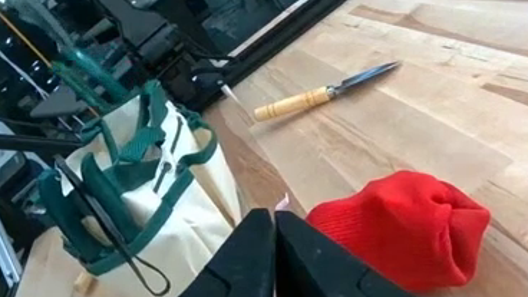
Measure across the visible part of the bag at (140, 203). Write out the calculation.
Physical size ~ 14.9 cm
Endpoints: (82, 262), (213, 131)
Apparent size = sqrt((213 - 82)**2 + (262 - 131)**2) = 185 px
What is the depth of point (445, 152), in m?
0.356
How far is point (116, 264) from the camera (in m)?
0.319
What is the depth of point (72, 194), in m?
0.306
